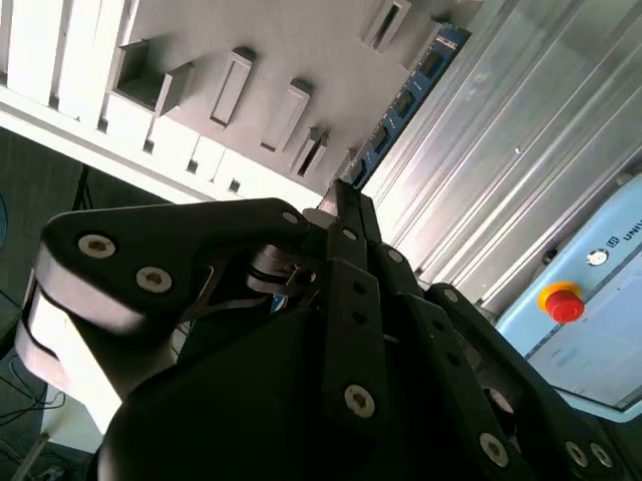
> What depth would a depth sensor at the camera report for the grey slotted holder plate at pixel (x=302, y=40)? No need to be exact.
28 centimetres.
